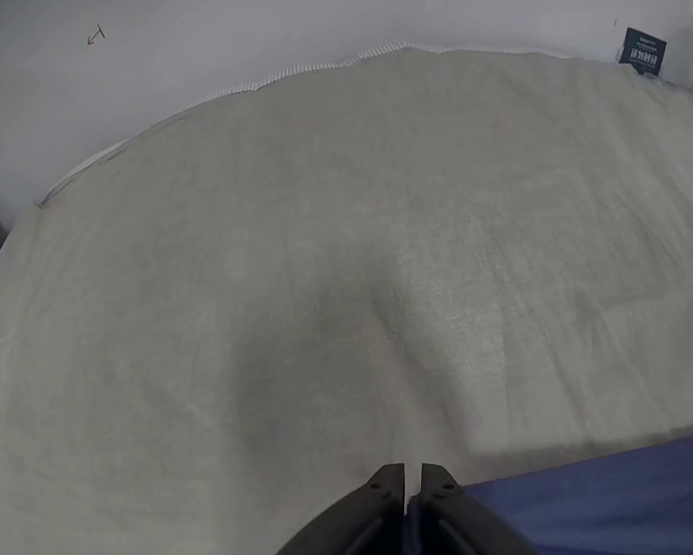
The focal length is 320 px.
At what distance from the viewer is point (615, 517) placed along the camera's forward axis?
0.078m

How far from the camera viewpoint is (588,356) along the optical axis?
13.1cm

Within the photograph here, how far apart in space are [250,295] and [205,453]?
9.7 cm

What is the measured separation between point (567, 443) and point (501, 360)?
0.054 meters

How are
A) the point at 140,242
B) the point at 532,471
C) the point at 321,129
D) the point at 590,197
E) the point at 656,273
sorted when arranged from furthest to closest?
the point at 321,129
the point at 140,242
the point at 590,197
the point at 656,273
the point at 532,471

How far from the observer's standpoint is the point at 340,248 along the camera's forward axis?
207mm

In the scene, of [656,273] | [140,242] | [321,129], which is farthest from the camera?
[321,129]

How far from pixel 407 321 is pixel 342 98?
1.058 ft

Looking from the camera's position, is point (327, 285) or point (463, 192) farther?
point (463, 192)

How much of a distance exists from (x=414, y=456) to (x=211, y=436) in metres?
0.108

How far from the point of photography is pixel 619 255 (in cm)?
16.3

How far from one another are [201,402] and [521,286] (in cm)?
19.5

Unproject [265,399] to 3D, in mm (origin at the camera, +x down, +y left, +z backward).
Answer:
(61, 44, -157)

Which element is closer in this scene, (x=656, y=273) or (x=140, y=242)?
(x=656, y=273)

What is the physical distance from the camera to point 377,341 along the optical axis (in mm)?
163

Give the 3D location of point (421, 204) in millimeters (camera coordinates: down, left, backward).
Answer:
(-53, -50, -220)

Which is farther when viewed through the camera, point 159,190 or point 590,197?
point 159,190

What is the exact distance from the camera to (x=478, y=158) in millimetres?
245

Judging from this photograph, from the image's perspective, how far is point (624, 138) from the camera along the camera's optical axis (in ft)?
0.830

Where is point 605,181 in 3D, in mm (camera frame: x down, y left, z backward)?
(-96, -214, -210)

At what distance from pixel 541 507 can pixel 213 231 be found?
0.912ft

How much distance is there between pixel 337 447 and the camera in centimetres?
13.5

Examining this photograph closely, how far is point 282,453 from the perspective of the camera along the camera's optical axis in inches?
5.46
